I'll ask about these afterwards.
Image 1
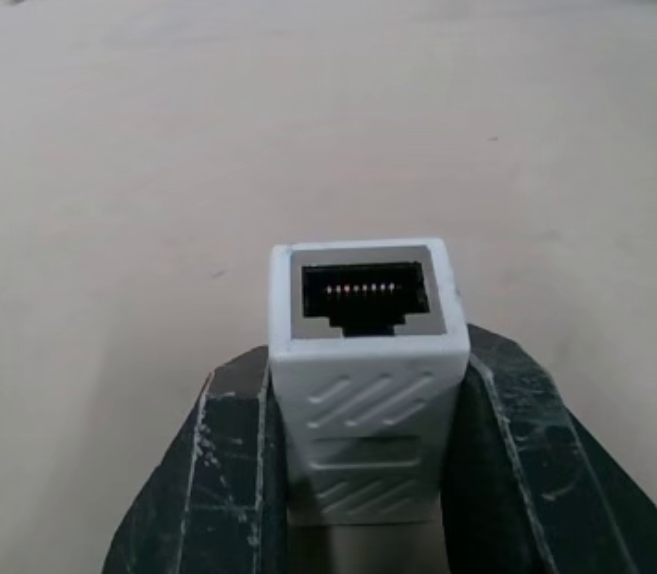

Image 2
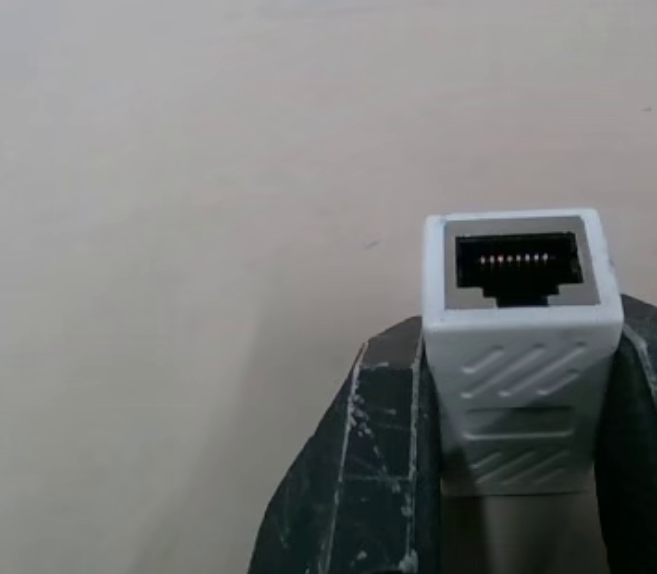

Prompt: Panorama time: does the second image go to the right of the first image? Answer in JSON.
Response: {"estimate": "no"}

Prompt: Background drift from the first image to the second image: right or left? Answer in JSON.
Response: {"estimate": "right"}

